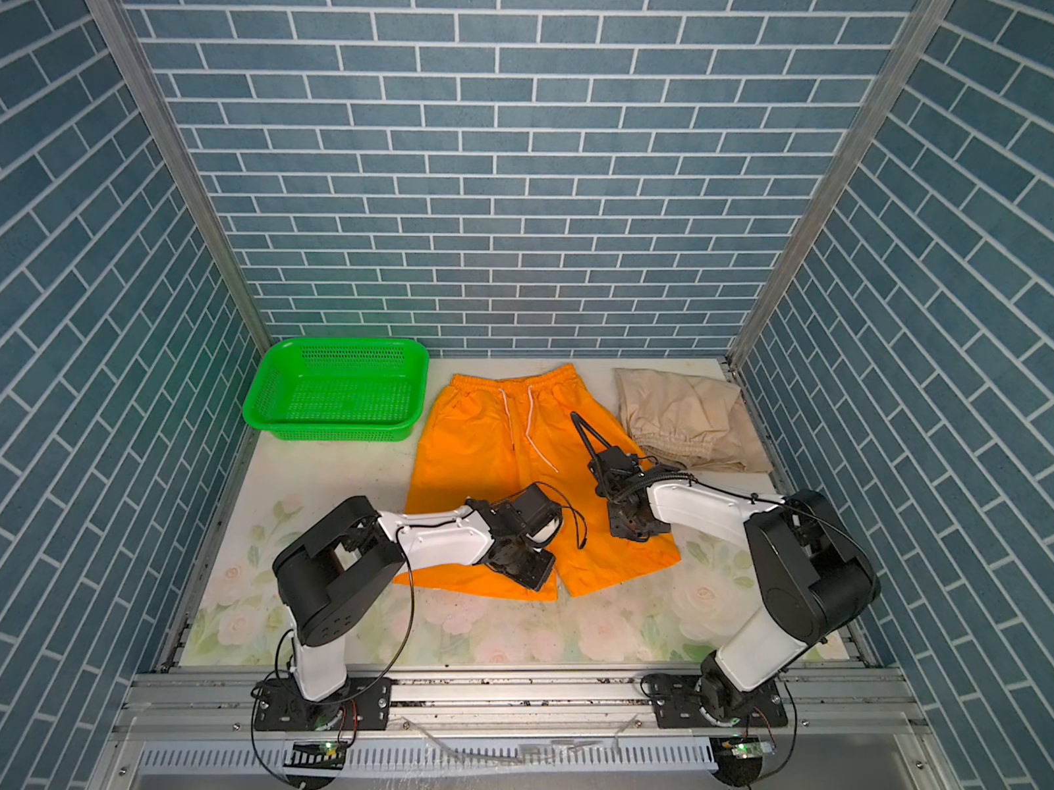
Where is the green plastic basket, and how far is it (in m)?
(313, 390), 1.182 m
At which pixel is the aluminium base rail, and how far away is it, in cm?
(182, 729), 75.3 cm
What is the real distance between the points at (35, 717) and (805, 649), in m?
0.931
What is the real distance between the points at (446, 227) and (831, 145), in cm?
73.1
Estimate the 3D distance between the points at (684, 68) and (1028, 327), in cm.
59.9
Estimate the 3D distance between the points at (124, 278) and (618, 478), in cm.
83.8
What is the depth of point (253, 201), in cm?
96.7
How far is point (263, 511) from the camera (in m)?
0.981
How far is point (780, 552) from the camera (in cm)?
47.8
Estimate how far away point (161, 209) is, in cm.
86.3
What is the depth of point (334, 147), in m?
0.887
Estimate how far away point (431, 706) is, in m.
0.765
